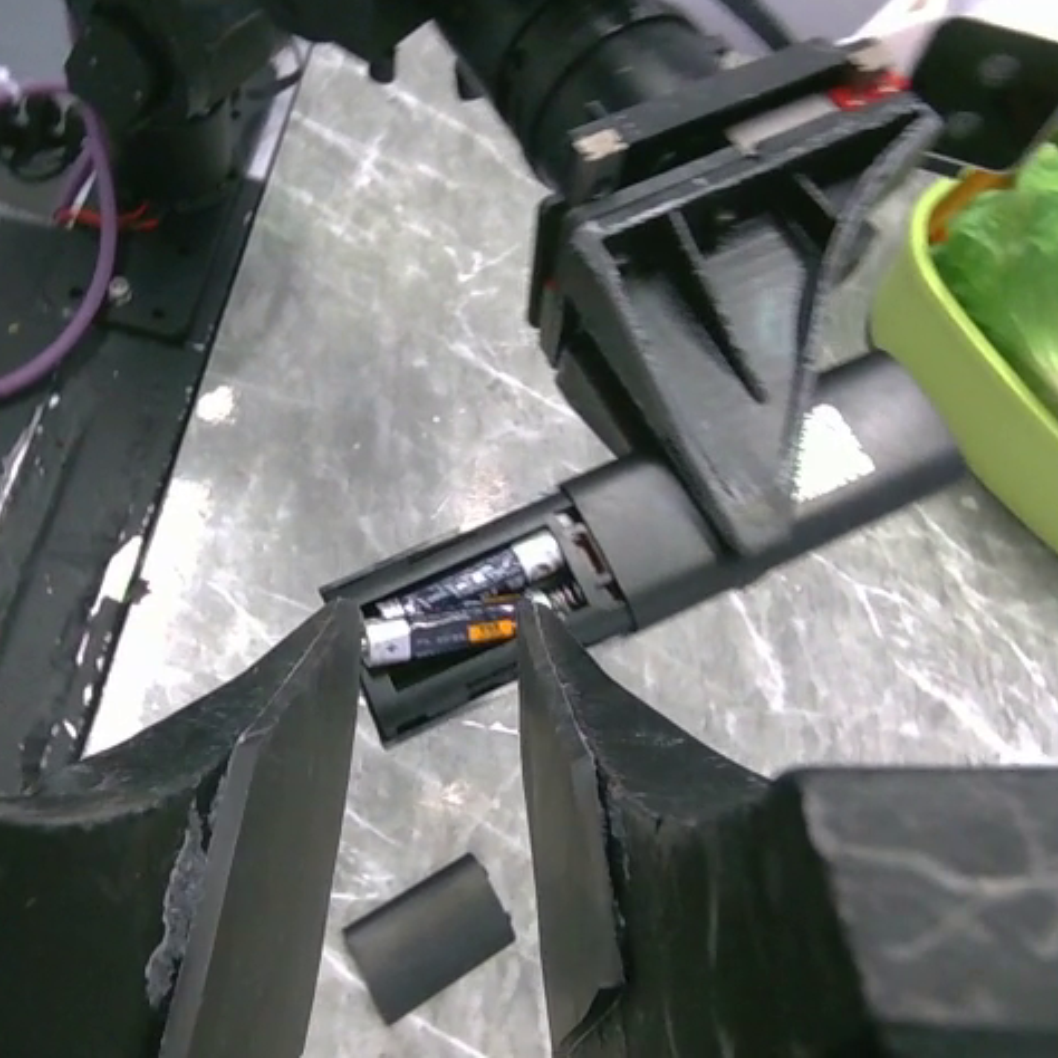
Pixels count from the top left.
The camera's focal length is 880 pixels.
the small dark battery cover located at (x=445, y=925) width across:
40 mm
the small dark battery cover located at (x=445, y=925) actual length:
61 mm
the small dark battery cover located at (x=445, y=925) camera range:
356 mm
